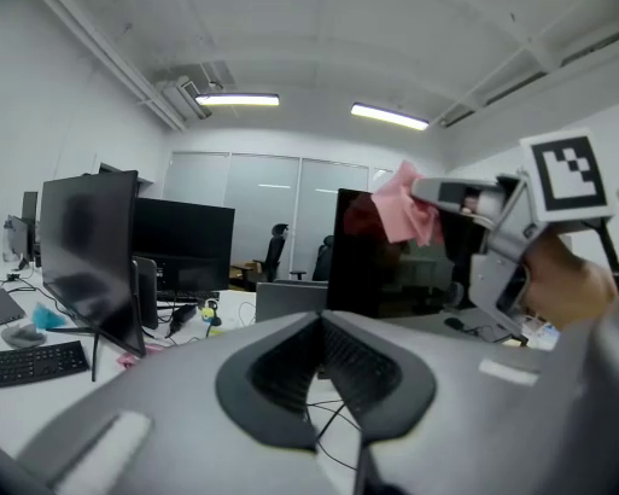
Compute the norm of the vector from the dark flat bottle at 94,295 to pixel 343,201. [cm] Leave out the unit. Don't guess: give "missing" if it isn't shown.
missing
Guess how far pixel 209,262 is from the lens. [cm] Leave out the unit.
73.3
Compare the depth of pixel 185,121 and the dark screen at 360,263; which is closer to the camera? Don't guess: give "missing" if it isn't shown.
dark screen at 360,263
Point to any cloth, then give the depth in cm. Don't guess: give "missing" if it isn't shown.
403,207, 19.9 centimeters
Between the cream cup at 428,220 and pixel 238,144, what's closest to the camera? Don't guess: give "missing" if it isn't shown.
missing
